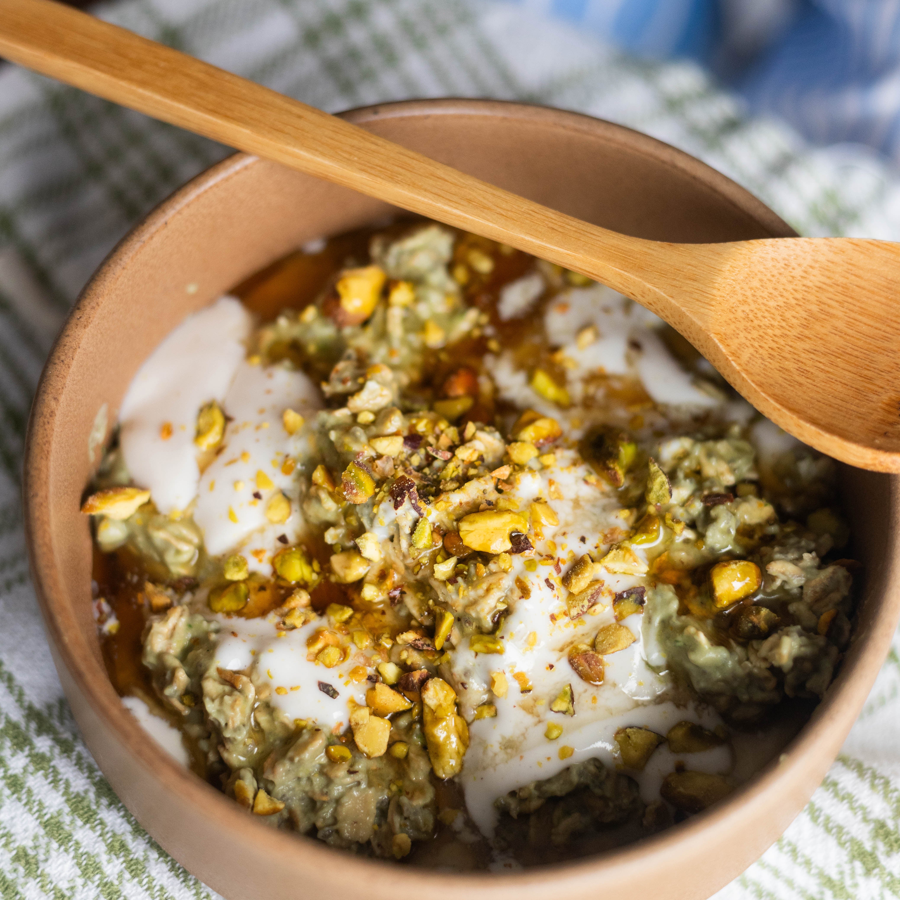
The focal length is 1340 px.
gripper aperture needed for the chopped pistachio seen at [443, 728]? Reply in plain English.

Approximately 0.6 centimetres.

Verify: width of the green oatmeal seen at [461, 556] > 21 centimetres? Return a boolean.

False

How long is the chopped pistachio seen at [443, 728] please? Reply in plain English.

Around 1.5 centimetres long.

